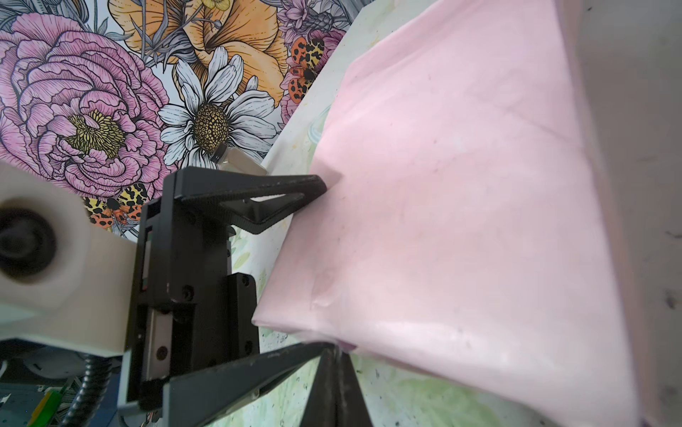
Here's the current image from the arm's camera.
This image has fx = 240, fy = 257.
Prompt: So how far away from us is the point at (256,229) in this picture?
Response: roughly 0.175 m

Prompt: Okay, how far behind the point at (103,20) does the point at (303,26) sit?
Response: roughly 0.127 m

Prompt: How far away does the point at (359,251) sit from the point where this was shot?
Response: roughly 0.092 m

